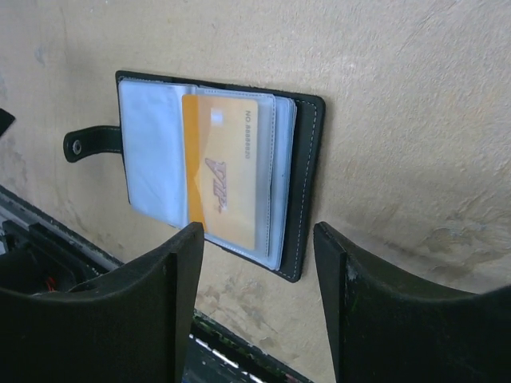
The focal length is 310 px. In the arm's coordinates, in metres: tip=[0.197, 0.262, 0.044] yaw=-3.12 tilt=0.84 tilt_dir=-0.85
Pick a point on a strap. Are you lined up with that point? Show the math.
Strap: at (104, 139)
Where the gripper would land, going straight down: (282, 216)
Gap right in the picture ≈ -0.157 m
Gap up in the picture ≈ 0.032 m
Picture right, in the arm's axes = (cos(yaw), sin(yaw)) = (cos(-3.12), sin(-3.12)) = (-1.000, -0.022)
Picture up, in the arm's axes = (-sin(yaw), cos(yaw)) = (0.022, -1.000)
Move = gap right * picture right + gap up * picture up = -0.157 * (-1.000, -0.022) + 0.032 * (0.022, -1.000) = (0.158, -0.029) m
New position = tip + move = (0.197, 0.262) + (0.158, -0.029) = (0.355, 0.233) m
Length of the move = sqrt(0.158^2 + (-0.029)^2) = 0.161 m
Lined up (within 0.02 m)? 0.161 >= 0.02, so no
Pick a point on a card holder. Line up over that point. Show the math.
Card holder: at (288, 241)
Where the gripper would land, going straight down: (282, 216)
Gap right in the picture ≈ 0.002 m
Gap up in the picture ≈ -0.015 m
Picture right, in the arm's axes = (cos(yaw), sin(yaw)) = (cos(-3.12), sin(-3.12)) = (-1.000, -0.022)
Picture up, in the arm's axes = (-sin(yaw), cos(yaw)) = (0.022, -1.000)
Move = gap right * picture right + gap up * picture up = 0.002 * (-1.000, -0.022) + (-0.015) * (0.022, -1.000) = (-0.002, 0.015) m
New position = tip + move = (0.197, 0.262) + (-0.002, 0.015) = (0.195, 0.277) m
Length of the move = sqrt((-0.002)^2 + 0.015^2) = 0.015 m
Already lined up (within 0.02 m)? 0.015 < 0.02, so yes
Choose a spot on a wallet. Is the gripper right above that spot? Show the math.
Wallet: at (220, 155)
Where the gripper would land, going straight down: (282, 216)
Gap right in the picture ≈ -0.039 m
Gap up in the picture ≈ 0.029 m
Picture right, in the arm's axes = (cos(yaw), sin(yaw)) = (cos(-3.12), sin(-3.12)) = (-1.000, -0.022)
Picture up, in the arm's axes = (-sin(yaw), cos(yaw)) = (0.022, -1.000)
Move = gap right * picture right + gap up * picture up = -0.039 * (-1.000, -0.022) + 0.029 * (0.022, -1.000) = (0.040, -0.028) m
New position = tip + move = (0.197, 0.262) + (0.040, -0.028) = (0.237, 0.234) m
Length of the move = sqrt(0.040^2 + (-0.028)^2) = 0.049 m
Lined up (within 0.02 m)? 0.049 >= 0.02, so no
